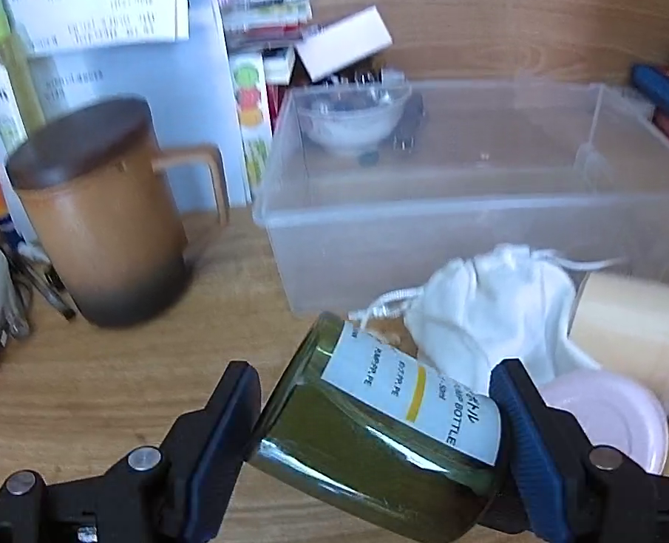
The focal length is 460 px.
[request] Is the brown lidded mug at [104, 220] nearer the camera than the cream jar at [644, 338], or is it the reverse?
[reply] The cream jar
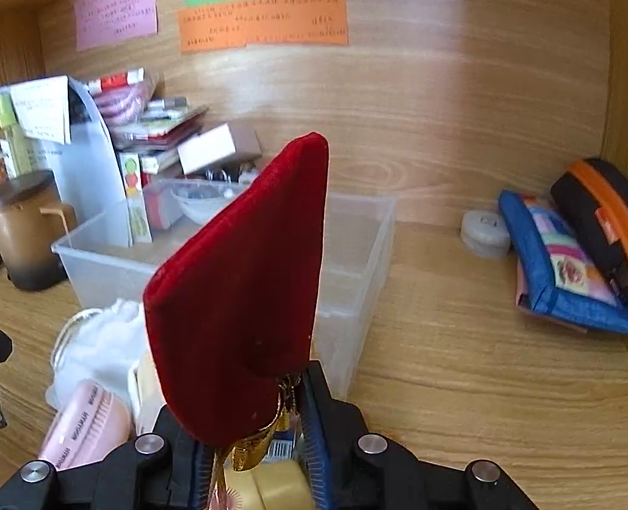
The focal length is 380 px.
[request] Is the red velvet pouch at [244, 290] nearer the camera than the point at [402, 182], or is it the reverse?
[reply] The red velvet pouch at [244, 290]
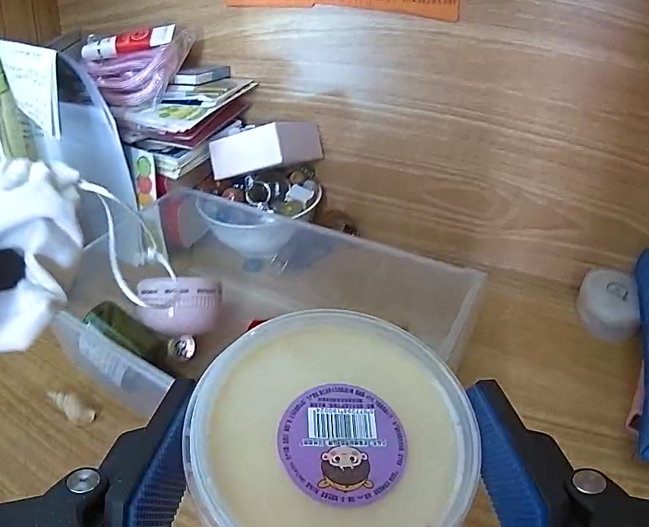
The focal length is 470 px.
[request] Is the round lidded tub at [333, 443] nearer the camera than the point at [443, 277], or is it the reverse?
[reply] The round lidded tub at [333, 443]
